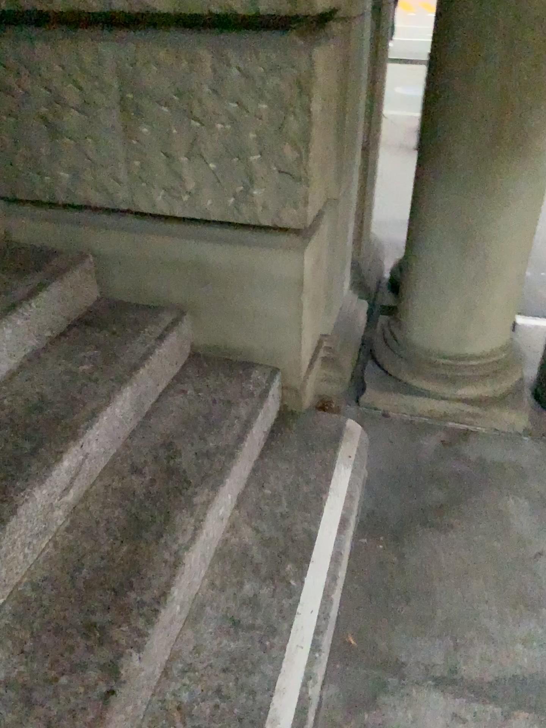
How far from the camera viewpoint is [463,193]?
1845mm

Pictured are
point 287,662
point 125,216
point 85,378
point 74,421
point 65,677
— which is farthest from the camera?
point 125,216

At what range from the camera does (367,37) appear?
226 centimetres

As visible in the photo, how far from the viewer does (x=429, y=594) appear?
1.58 meters

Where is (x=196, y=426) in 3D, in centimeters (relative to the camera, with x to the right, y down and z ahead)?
(-21, 20, 167)

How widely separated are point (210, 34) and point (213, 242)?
542 millimetres

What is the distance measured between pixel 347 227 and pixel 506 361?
2.50 feet

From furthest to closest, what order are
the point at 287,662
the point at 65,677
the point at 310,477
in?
the point at 310,477
the point at 287,662
the point at 65,677

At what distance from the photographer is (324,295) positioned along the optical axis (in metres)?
2.13

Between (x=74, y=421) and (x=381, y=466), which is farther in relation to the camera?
(x=381, y=466)

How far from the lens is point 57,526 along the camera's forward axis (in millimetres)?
1347

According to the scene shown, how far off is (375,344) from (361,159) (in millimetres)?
811

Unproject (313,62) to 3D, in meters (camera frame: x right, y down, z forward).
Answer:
(0.11, -0.76, 1.56)

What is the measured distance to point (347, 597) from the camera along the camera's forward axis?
156cm

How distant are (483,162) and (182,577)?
1420mm

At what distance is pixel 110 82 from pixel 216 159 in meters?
0.34

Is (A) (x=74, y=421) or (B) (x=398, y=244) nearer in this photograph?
(A) (x=74, y=421)

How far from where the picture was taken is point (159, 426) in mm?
1666

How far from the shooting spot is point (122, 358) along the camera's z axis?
5.50ft

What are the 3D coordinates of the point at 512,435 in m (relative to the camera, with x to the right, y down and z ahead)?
(0.84, 0.28, 2.11)

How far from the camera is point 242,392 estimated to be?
180cm

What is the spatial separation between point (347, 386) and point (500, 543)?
2.75ft

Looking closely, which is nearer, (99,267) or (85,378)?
(85,378)
